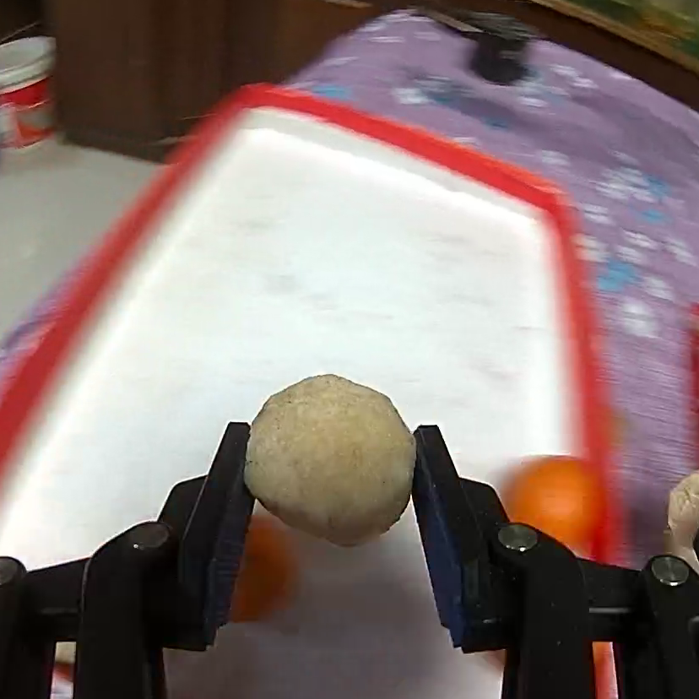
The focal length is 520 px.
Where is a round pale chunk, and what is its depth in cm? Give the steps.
Pixel: (332, 449)
Endpoints: (252, 427), (410, 488)
Span in pixels = sqrt((410 - 252)^2 + (488 - 427)^2) = 169 px
Real span ≈ 3.7 cm
Distance = focal length * real span / span in pixels = 520 * 3.7 / 169 = 11.4 cm
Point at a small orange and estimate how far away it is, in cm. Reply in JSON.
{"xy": [552, 495], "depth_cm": 15.3}
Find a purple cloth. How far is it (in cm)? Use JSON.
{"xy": [679, 224], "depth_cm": 35.3}
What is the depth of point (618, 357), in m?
0.244
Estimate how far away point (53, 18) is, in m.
1.236
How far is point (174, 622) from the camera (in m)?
0.063
